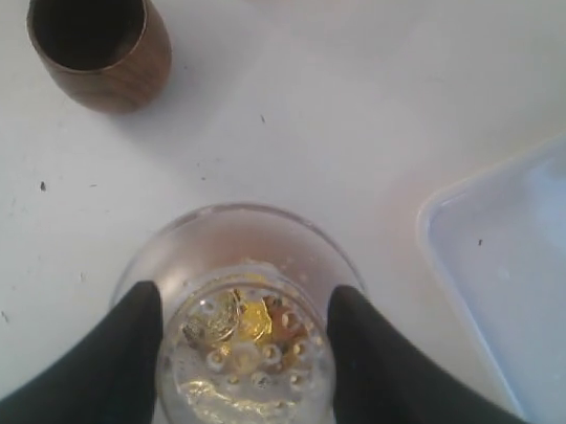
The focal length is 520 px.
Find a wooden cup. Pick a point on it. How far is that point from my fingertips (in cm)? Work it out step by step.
Where the fingertips would meet: at (245, 344), depth ≈ 12.0 cm
Wooden cup: at (96, 28), depth ≈ 31.5 cm
Ahead = object depth − fingertip depth = 31.5 − 12.0 = 19.5 cm
Right of the fingertips ≈ -8.8 cm
Down from the fingertips ≈ -13.7 cm
Straight-line distance = √(ahead² + right² + down²) = √(19.5² + (-8.8)² + (-13.7)²) = 25.4 cm
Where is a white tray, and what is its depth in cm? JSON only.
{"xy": [499, 232], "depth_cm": 32.6}
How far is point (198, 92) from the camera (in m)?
0.35
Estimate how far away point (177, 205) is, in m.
0.34
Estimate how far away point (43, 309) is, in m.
0.33
